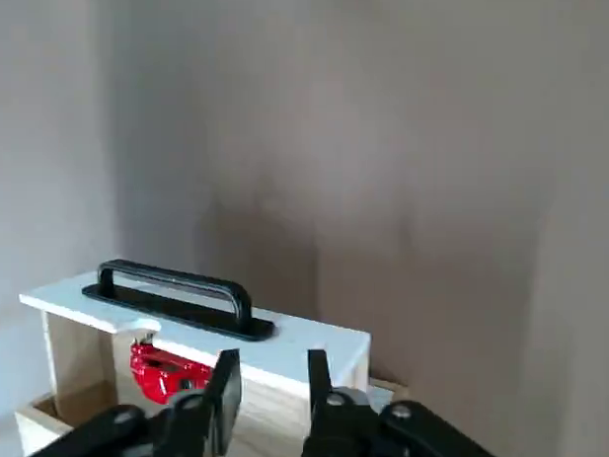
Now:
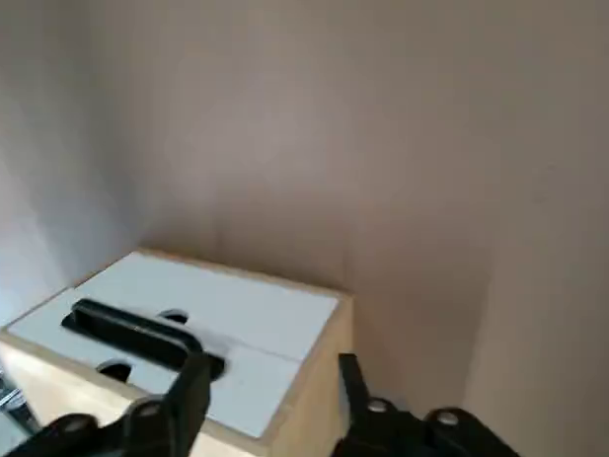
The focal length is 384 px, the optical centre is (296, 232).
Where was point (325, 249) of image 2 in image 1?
[381, 333]
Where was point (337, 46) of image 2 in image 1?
[405, 133]
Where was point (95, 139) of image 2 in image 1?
[151, 214]
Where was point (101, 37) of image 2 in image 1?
[176, 123]
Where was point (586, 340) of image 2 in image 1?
out of view
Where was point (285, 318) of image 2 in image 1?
hidden
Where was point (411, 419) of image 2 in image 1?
on the gripper
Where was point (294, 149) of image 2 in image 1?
[355, 228]
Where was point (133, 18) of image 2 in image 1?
[210, 107]
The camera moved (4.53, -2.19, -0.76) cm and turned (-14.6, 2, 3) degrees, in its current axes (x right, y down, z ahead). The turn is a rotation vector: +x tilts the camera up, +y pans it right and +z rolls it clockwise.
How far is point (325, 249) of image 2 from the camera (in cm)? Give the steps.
Match in image 1: (381, 333)
Lens distortion: small
Without the rotation = (381, 333) rotated by (14.6, -2, -3) degrees = (367, 229)
Shift in x = 367 − 325 = 42 px
Pixels from centre = 367 − 296 = 71 px
Depth = (focal length × move right − pixels from centre × move ahead) / shift = (384 × 4.53 − 71 × (-0.76)) / 42 = (1739.52 − (-53.96)) / 42 = 1793.48 / 42 = 42.7 cm
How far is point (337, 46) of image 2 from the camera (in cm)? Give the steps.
Match in image 1: (405, 133)
Lens distortion: small
Without the rotation = (405, 133) rotated by (14.6, -2, -3) degrees = (393, 14)
Shift in x = 393 − 337 = 56 px
Pixels from centre = 393 − 296 = 97 px
Depth = (focal length × move right − pixels from centre × move ahead) / shift = (384 × 4.53 − 97 × (-0.76)) / 56 = (1739.52 − (-73.72)) / 56 = 1813.24 / 56 = 32.4 cm
